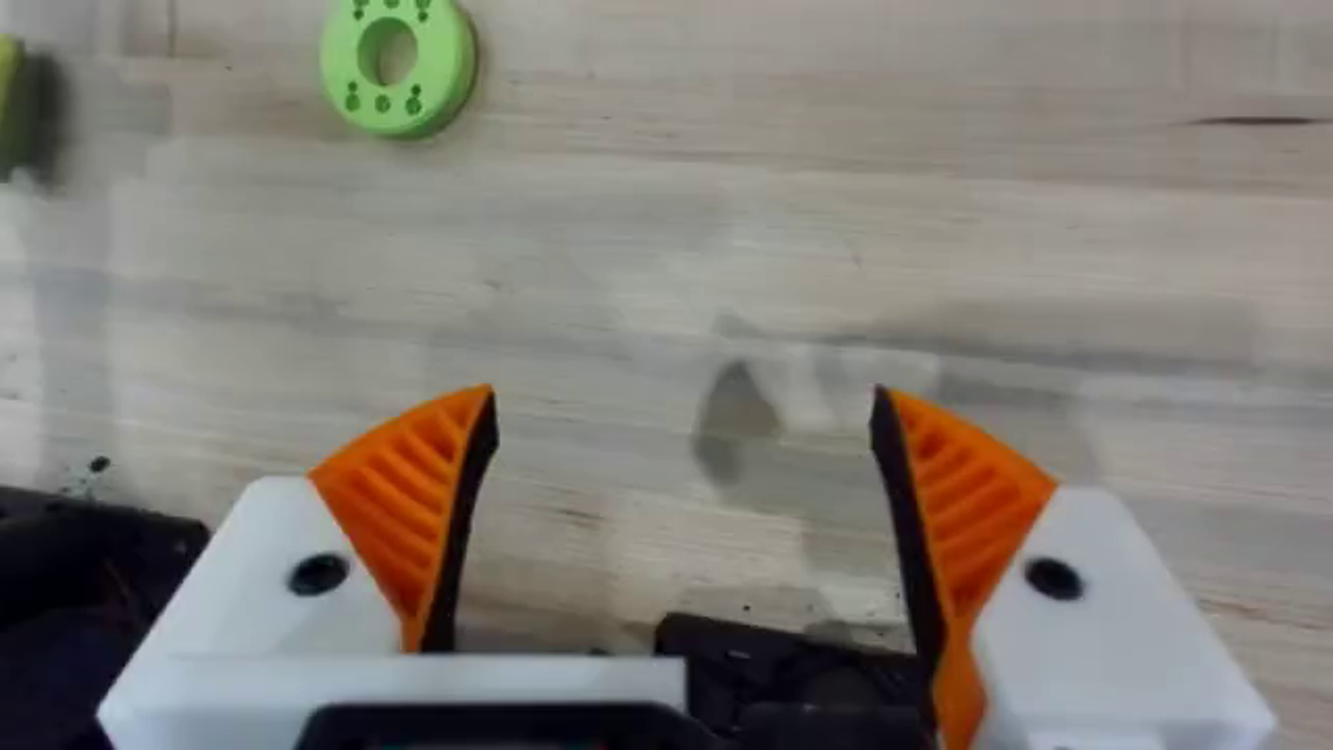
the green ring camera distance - 42 centimetres
